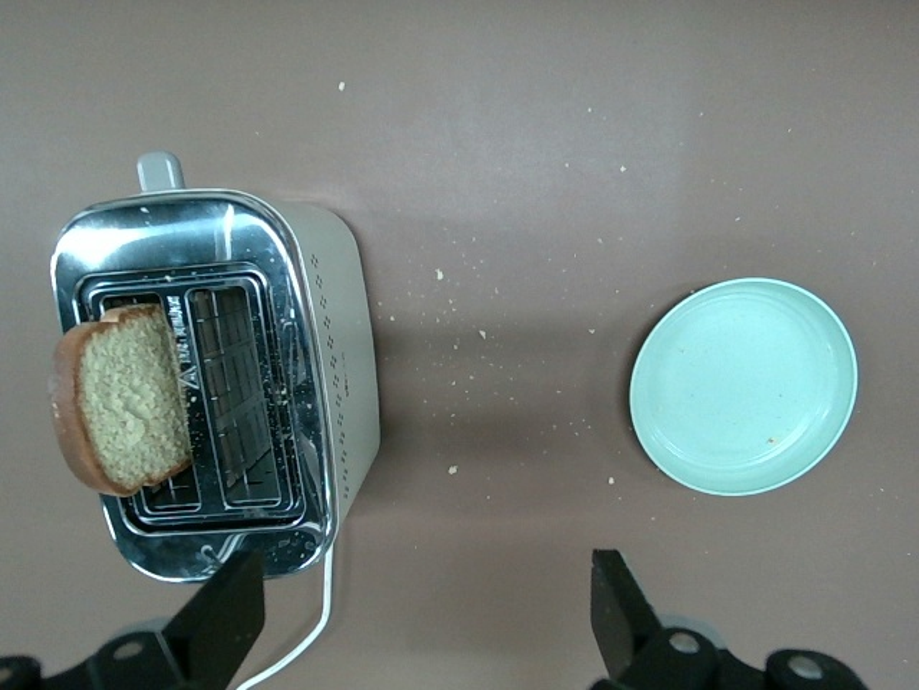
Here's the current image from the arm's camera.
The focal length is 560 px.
> I want to add a text label beside the bread slice at pixel [117, 394] on its side away from the gripper. Should it go to the left or right of the bread slice at pixel [117, 394]?
[A] right
[B] left
B
> A vertical line starts at the photo's centre and slides sideways. To cross the bread slice at pixel [117, 394] before reaching a side edge, which way should it slide, left or right?
[A] right
[B] left
B
> Reading the picture upward from its lower edge, which comes last, the bread slice at pixel [117, 394] or the toaster at pixel [256, 279]?
[A] the bread slice
[B] the toaster
B
> Sorting detections by x ascending, would the plate at pixel [744, 377] come after or before an object sitting exactly at the image centre?
[A] after
[B] before
A
> Which half of the picture (left or right) would you mask so that the plate at pixel [744, 377] stays visible?
[A] left
[B] right
A
> If the photo were read like a map with north at the top, which of the toaster at pixel [256, 279] or the bread slice at pixel [117, 394] would be further north?
[A] the bread slice
[B] the toaster
B
